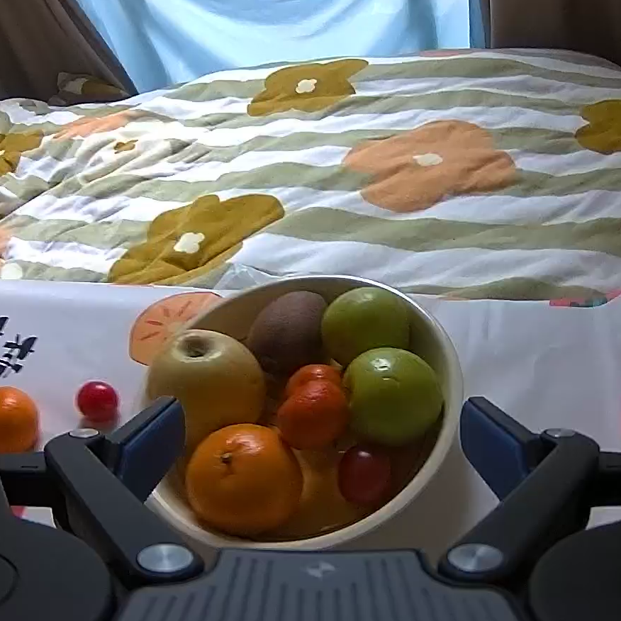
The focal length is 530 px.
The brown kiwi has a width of 0.046 metres.
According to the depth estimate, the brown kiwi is 0.330 metres from the camera.
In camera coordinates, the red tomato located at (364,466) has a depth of 0.262 metres.
